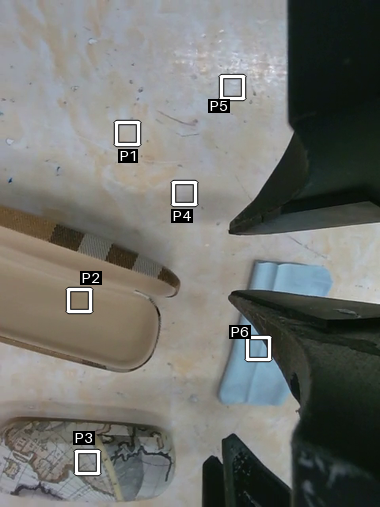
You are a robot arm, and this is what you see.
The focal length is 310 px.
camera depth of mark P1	0.210 m
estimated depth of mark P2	0.239 m
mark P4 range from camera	0.225 m
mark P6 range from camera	0.268 m
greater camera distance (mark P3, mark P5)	mark P3
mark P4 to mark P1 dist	0.056 m
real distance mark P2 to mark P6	0.154 m
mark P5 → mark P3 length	0.308 m
